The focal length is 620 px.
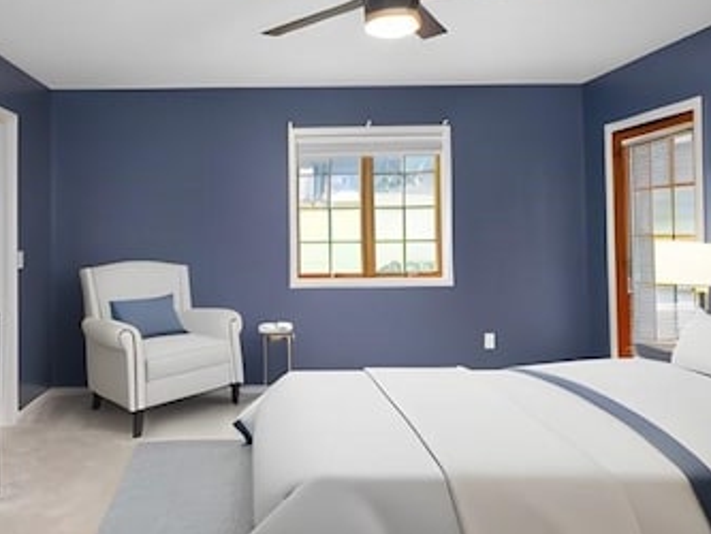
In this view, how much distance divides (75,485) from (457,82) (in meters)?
3.95

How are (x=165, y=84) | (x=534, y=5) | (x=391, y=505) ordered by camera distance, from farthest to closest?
(x=165, y=84)
(x=534, y=5)
(x=391, y=505)

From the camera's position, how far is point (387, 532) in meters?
1.86

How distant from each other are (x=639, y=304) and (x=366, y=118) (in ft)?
8.01

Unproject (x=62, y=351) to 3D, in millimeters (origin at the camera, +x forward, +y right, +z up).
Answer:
(4713, -2317, -665)

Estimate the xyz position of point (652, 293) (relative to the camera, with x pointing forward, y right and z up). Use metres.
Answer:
(4.78, 2.05, -0.17)

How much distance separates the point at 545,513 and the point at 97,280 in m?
3.31

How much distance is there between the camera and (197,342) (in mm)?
4107

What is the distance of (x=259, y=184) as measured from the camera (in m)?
4.94

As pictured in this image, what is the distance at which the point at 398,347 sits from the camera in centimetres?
518

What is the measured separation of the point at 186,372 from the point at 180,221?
4.59ft

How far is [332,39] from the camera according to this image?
3767 millimetres

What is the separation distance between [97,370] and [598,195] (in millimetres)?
3958

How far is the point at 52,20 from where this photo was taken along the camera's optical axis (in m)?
3.13

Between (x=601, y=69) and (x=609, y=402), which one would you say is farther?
(x=601, y=69)

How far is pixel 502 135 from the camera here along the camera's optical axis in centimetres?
522

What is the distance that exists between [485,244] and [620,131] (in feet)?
4.20

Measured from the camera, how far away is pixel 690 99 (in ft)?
13.5

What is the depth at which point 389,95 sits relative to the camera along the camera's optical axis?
16.6ft

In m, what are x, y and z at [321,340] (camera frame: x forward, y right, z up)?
(5.09, -0.30, -0.58)

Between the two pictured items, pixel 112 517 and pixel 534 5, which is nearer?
pixel 112 517

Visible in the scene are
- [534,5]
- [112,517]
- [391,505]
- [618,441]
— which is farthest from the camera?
[534,5]

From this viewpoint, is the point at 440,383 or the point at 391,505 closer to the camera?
the point at 391,505
